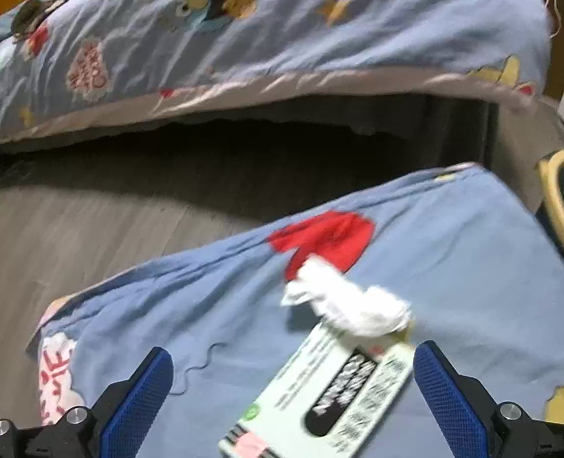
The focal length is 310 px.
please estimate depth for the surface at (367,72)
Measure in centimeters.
approx. 34.2 centimeters
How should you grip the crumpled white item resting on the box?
Pinch it gently; it may tear.
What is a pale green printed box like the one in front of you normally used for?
It is normally used to package and protect a product.
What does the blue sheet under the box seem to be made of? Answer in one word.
Fabric
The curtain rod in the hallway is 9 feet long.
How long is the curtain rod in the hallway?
The curtain rod in the hallway is 9 feet long.
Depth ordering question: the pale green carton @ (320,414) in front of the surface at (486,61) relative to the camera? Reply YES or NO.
YES
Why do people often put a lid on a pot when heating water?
A lid traps heat, so the water boils faster.
